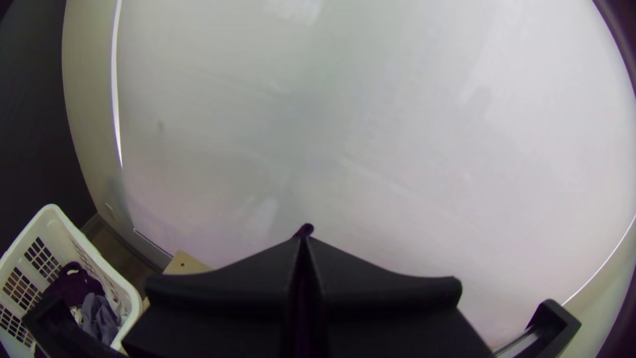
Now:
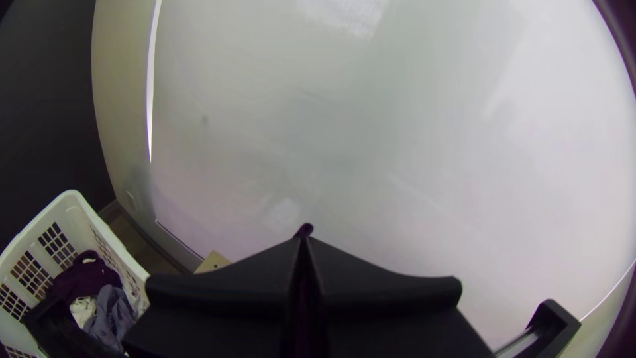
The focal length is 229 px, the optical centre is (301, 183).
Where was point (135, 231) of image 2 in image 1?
[118, 243]
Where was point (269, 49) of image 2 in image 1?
[213, 51]
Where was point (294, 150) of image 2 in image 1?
[245, 145]
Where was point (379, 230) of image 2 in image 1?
[338, 218]
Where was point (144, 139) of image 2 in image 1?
[115, 149]
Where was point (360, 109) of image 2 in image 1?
[300, 98]
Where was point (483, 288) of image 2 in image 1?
[460, 270]
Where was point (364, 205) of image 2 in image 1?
[319, 194]
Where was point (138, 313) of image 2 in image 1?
[122, 318]
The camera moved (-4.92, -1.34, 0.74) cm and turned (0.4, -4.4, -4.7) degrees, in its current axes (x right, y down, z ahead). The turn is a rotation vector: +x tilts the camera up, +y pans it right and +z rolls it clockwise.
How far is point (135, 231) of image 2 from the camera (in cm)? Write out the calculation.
Same point in image 1: (118, 243)
Lens distortion: too large to triangulate
Estimated depth ≈ 115.1 cm
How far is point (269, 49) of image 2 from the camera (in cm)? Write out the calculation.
Same point in image 1: (213, 51)
Lens distortion: too large to triangulate
Estimated depth ≈ 30.3 cm
